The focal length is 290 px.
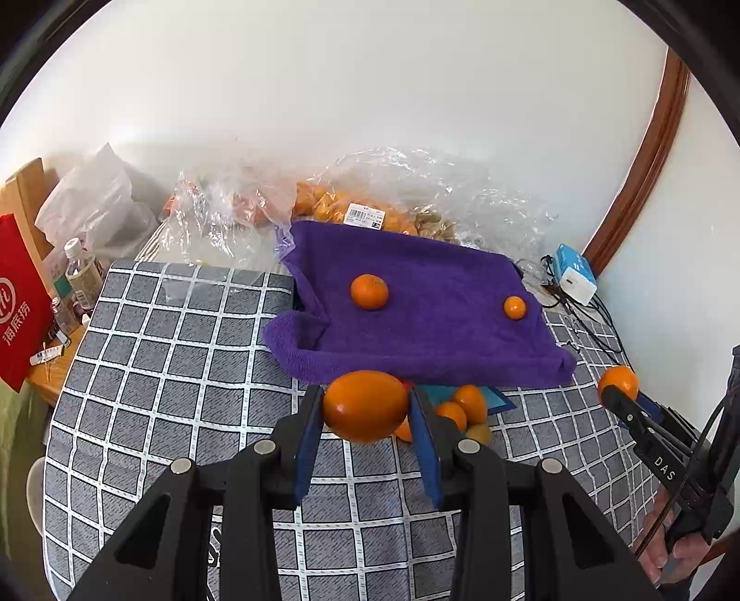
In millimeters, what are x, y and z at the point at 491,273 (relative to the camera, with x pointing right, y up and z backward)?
(201, 76, -418)

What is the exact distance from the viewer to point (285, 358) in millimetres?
227

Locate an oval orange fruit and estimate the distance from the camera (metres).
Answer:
(364,406), 0.104 metres

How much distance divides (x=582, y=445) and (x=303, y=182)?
22.34 inches

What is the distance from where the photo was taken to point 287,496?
6.4 centimetres

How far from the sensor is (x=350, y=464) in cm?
20.7

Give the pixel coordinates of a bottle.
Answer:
(83, 275)

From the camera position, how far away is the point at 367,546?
162 millimetres

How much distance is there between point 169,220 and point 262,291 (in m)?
0.156

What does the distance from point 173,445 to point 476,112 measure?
2.027ft

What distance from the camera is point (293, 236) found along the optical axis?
31.8 cm

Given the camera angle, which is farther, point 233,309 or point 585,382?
point 585,382

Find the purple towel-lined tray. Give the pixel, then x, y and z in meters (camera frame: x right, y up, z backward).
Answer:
[430, 342], at (0.072, -0.024, -0.308)

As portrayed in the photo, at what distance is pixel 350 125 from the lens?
39.3cm

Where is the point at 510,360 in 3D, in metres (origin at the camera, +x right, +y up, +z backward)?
(0.156, -0.042, -0.276)

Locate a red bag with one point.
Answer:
[19,301]

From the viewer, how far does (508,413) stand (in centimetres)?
27.5

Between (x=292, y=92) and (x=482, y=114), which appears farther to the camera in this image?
(x=482, y=114)

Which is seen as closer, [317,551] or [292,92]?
[317,551]

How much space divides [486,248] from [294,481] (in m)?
0.468

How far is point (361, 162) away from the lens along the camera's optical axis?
0.392 m
